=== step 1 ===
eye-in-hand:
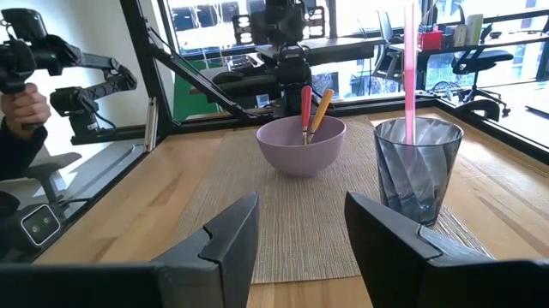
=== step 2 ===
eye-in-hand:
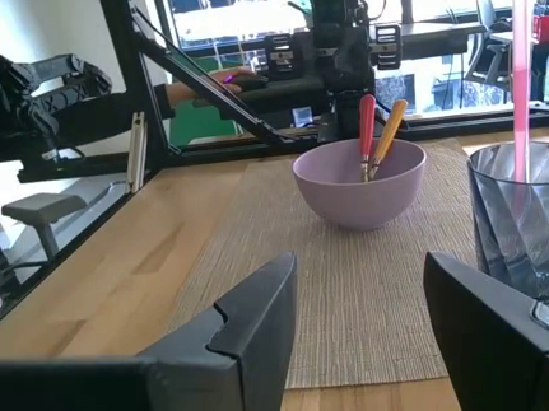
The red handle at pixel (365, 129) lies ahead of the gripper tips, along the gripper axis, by 42 cm.
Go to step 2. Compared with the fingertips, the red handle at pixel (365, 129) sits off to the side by 4 cm right.
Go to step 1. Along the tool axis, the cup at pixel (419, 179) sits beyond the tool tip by 17 cm.
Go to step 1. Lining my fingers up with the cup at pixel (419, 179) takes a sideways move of 14 cm right.
